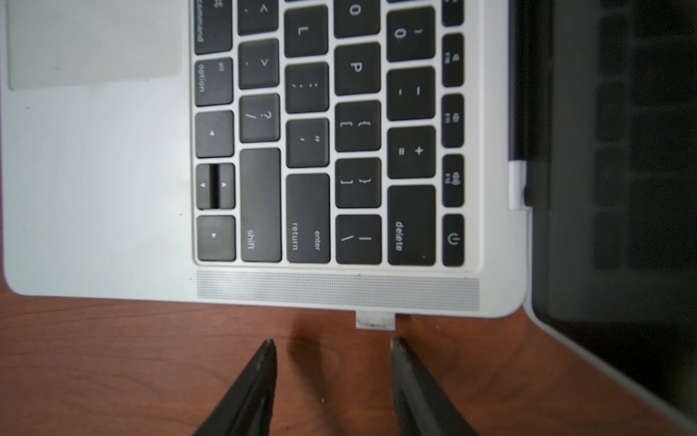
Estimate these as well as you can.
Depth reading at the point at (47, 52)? 99 millimetres
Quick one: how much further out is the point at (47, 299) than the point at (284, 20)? 24 millimetres
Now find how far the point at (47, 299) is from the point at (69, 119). 83 millimetres
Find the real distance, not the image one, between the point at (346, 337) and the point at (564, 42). 120 millimetres
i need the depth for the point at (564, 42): 79 millimetres
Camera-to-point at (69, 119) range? 99 millimetres
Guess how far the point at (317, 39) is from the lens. 89 millimetres
